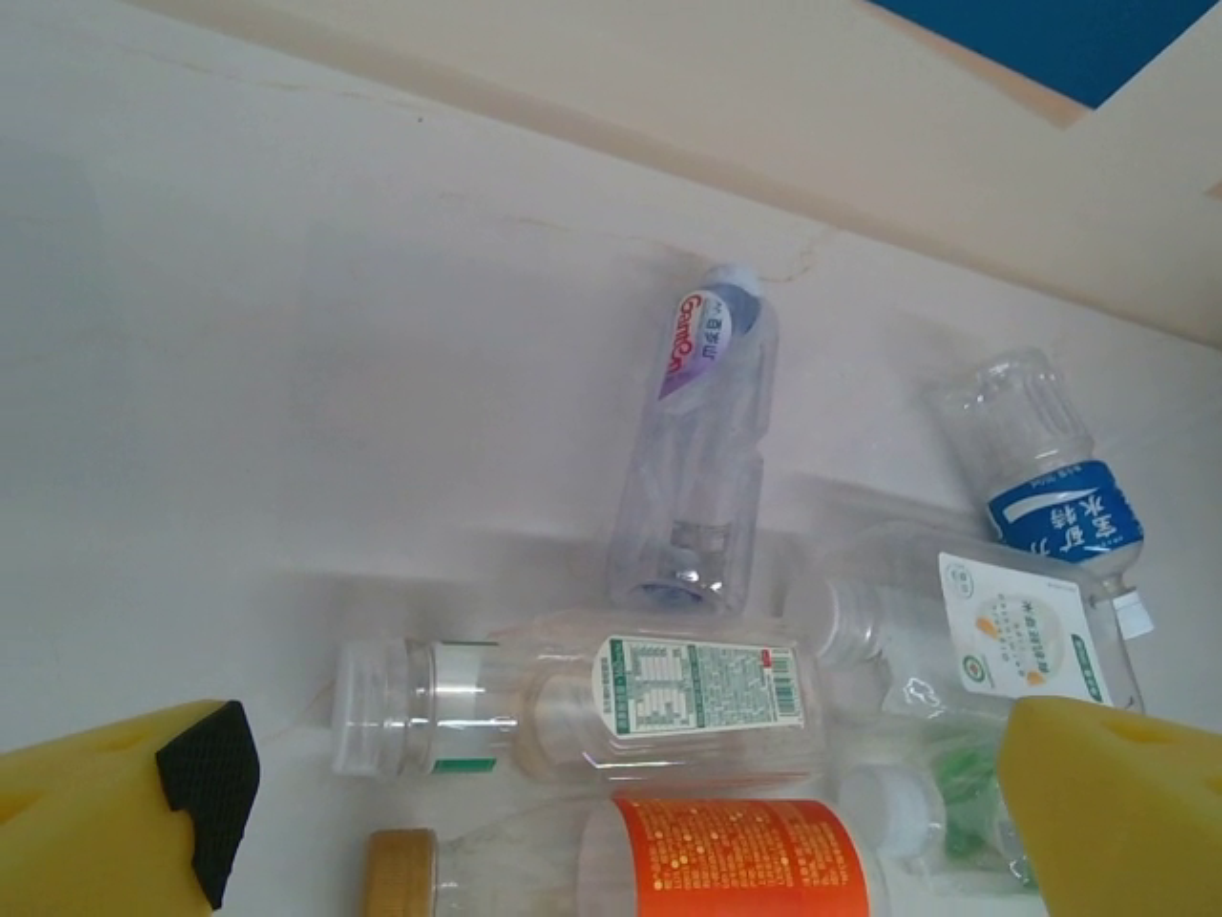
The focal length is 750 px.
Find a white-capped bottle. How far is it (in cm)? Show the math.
Location: (690, 505)
Endpoints: (640, 431), (756, 446)
Size in the image = √((756 - 640)² + (446 - 431)²) = 117 px
Real size ≈ 4.8 cm
Distance from the camera = focal length · real size / size in the image = 750 · 4.8 / 117 = 30.8 cm
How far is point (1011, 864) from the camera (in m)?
0.274
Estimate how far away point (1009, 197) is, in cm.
49.2
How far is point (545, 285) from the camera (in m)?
0.370
